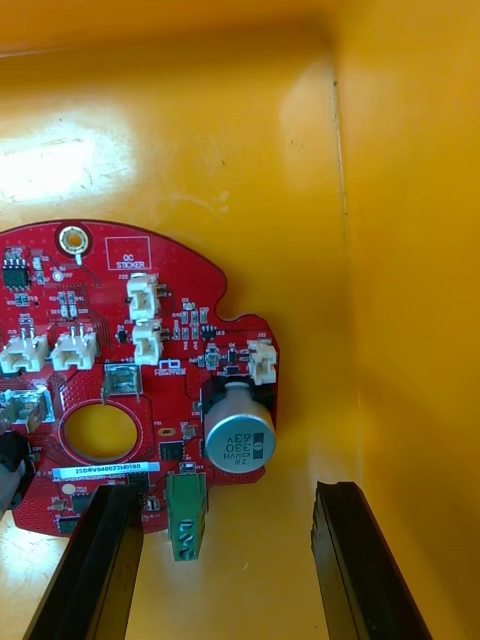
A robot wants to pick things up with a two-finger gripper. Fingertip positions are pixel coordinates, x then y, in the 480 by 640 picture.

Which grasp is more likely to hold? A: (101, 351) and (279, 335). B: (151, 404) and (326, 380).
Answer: B

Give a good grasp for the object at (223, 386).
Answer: [[155, 403], [321, 386]]

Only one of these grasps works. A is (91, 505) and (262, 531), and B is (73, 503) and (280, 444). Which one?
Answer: A

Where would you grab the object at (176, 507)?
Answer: [[127, 501], [241, 508]]

